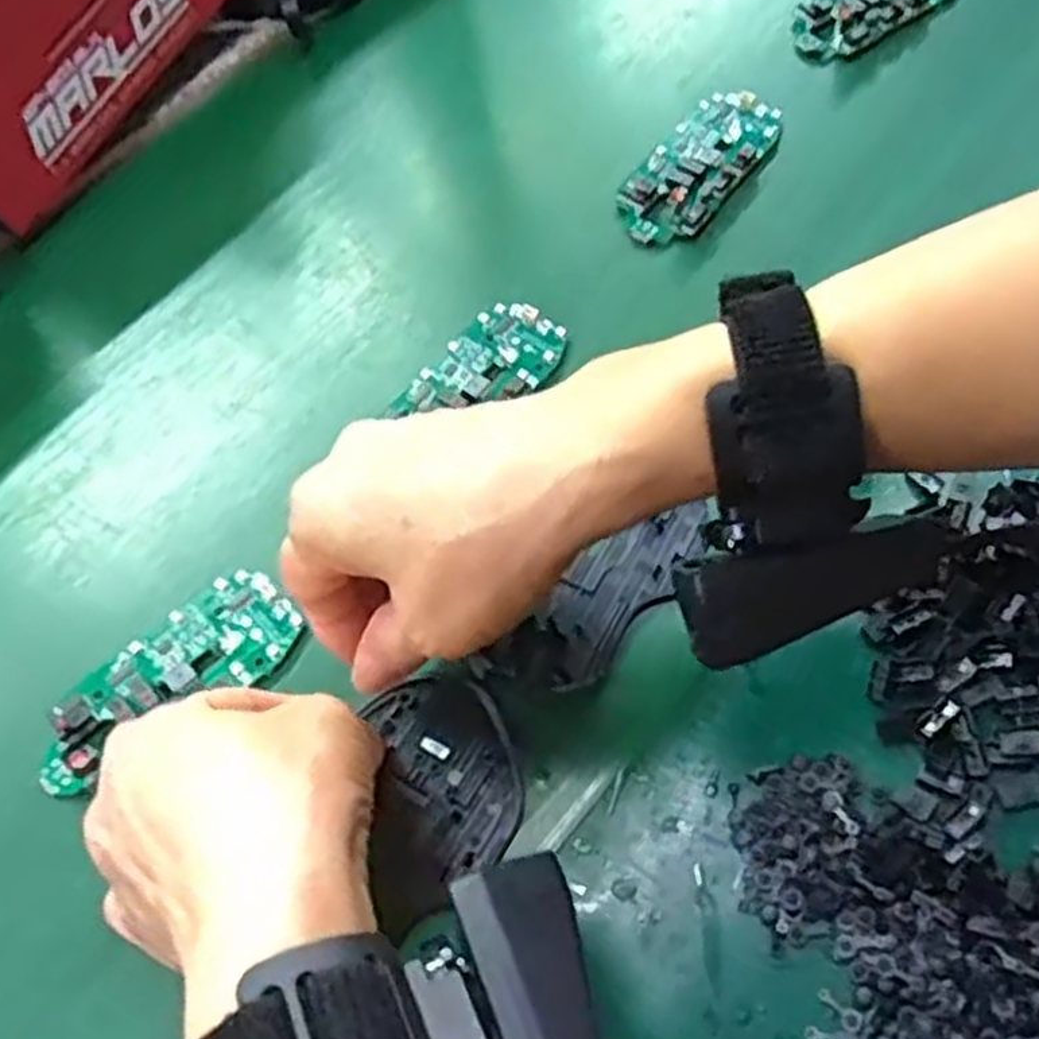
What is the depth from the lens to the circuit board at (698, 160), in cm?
46.1
